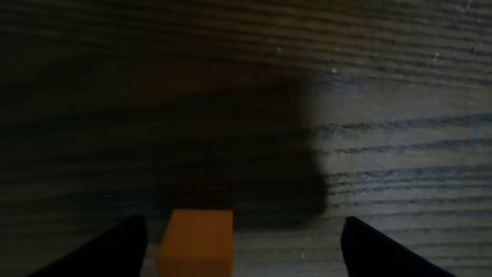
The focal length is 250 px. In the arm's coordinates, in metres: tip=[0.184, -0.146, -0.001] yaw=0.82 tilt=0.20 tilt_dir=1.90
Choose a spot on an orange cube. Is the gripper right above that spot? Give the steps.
Orange cube: pixel (196, 242)
Spot straight below the gripper: (241, 230)
Gap right in the image: about -0.016 m
Gap up in the image: about 0.000 m
Image right, in the arm's axes = (cos(yaw), sin(yaw)) = (cos(0.82), sin(0.82)) = (0.682, 0.731)
Image up, in the arm's axes = (-sin(yaw), cos(yaw)) = (-0.731, 0.682)
Move = gap right * image right + gap up * image up = -0.016 * (0.682, 0.731) + 0.000 * (-0.731, 0.682) = (-0.011, -0.012) m
Target = tip + move = (0.184, -0.146) + (-0.011, -0.012) = (0.173, -0.158) m
Distance to move = sqrt((-0.011)^2 + (-0.012)^2) = 0.016 m
Lined up (within 0.02 m)? 0.016 < 0.02, so yes
